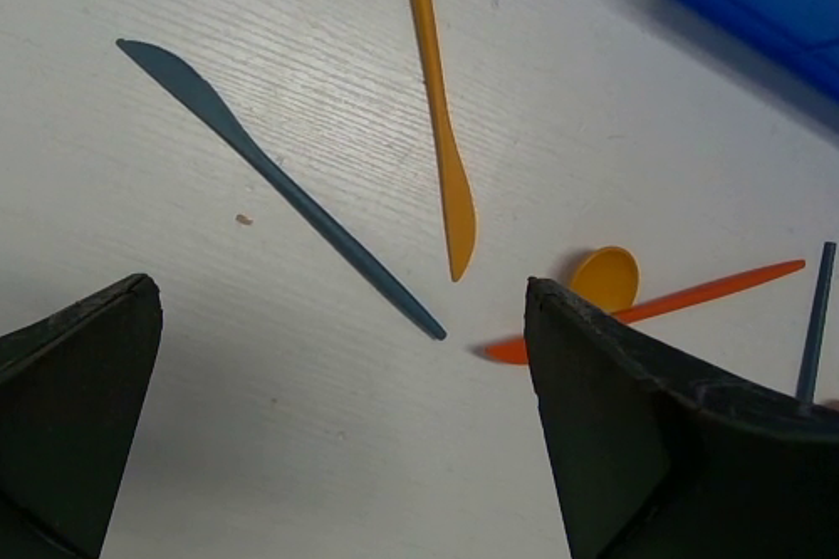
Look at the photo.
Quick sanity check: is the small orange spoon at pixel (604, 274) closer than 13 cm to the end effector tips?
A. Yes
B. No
B
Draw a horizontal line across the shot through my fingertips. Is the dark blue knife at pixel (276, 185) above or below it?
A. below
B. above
B
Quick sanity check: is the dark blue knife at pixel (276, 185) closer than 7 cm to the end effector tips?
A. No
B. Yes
A
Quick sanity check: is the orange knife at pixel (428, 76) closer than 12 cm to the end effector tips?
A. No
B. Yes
A
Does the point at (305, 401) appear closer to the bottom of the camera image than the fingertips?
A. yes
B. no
A
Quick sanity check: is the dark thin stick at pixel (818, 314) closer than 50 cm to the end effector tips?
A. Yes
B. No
A
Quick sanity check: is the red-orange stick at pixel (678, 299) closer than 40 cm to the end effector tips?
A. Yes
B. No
A
